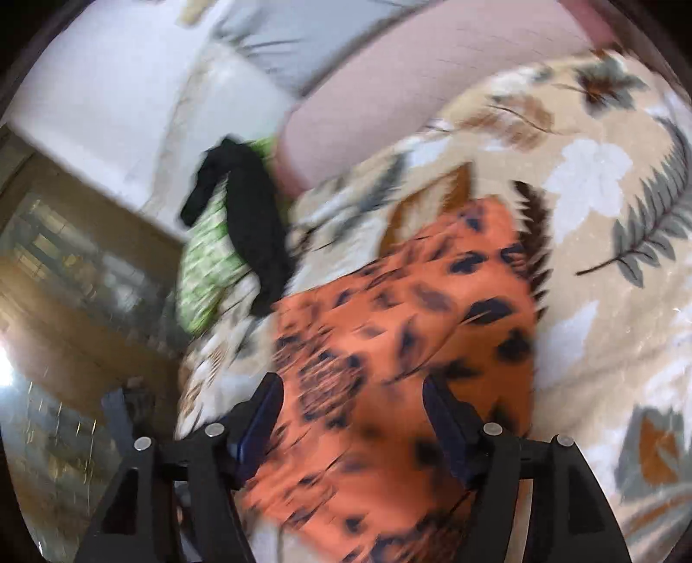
Distance of point (174, 294) from camera < 480 millimetres? no
Distance of point (443, 384) from the lens? ~101 millimetres
Which is farther away in this picture, point (235, 468) or point (556, 157)? point (556, 157)
farther from camera: point (538, 304) than point (530, 137)? no
How far away from the viewer does point (221, 380) sit? ~409 millimetres
